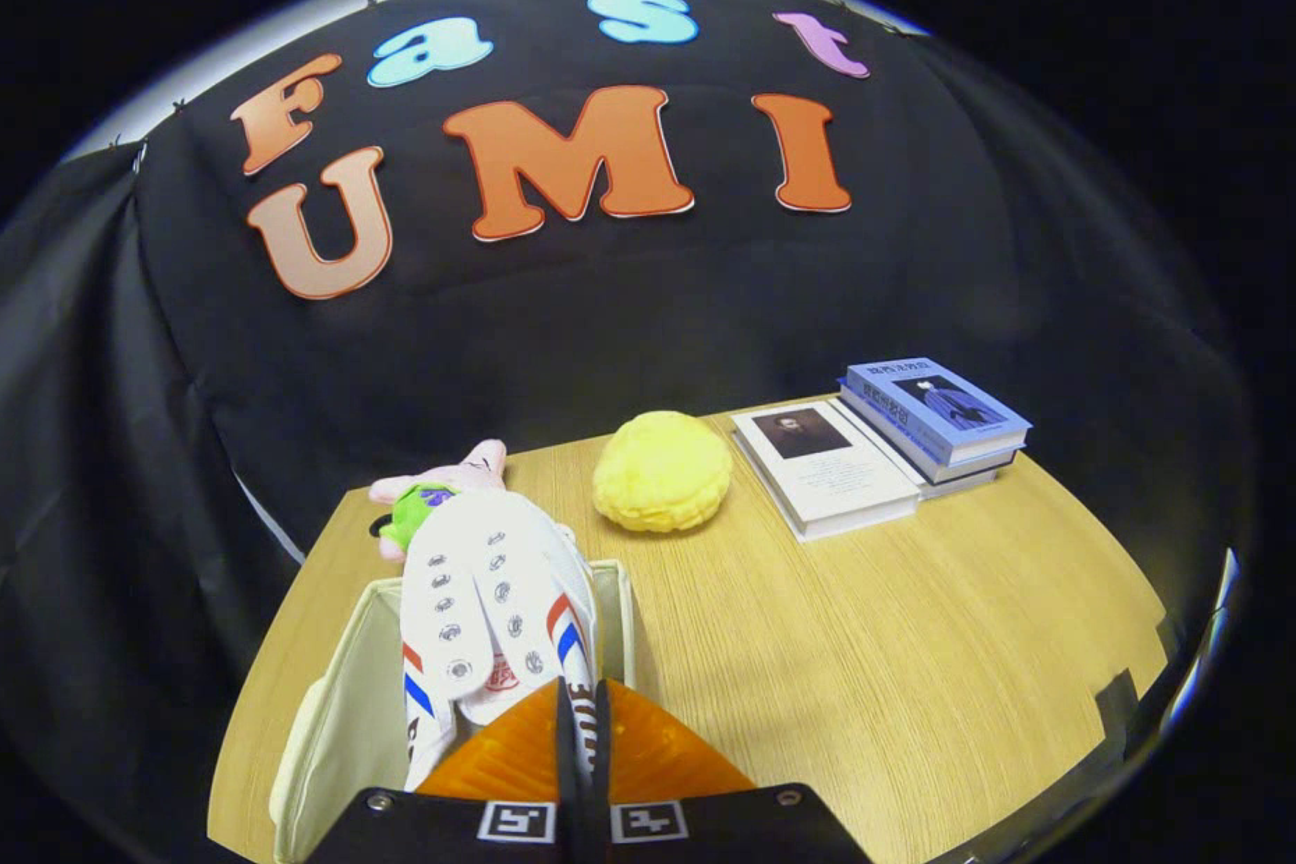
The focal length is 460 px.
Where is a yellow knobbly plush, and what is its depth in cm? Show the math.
Pixel: (662, 464)
Opposite edges: (595, 471), (729, 471)
Span in pixels = 729 - 595 = 134 px
True span ~ 14.6 cm
Depth = focal length * true span / span in pixels = 460 * 14.6 / 134 = 50.1 cm
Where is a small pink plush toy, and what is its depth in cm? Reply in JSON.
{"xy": [414, 492], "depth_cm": 49.9}
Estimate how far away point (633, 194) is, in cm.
56.2
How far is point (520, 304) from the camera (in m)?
0.682
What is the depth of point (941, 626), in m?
0.313
